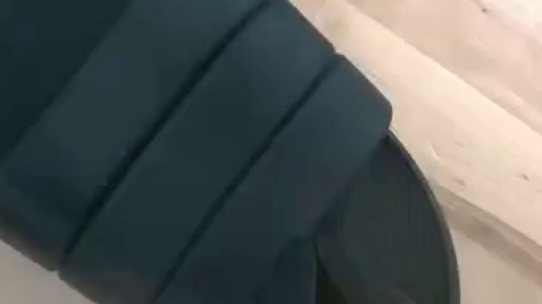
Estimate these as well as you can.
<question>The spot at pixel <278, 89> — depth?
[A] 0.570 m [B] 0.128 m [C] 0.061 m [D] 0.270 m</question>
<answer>B</answer>
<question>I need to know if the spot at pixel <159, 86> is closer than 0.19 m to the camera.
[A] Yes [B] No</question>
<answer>A</answer>
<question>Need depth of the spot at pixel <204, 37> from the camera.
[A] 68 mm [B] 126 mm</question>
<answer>B</answer>
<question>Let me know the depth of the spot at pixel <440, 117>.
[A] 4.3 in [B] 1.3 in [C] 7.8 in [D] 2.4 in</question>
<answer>C</answer>
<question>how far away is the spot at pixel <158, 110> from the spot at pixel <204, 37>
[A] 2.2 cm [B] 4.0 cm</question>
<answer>A</answer>
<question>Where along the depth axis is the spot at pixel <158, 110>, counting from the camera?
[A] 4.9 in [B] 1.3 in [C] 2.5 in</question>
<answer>A</answer>
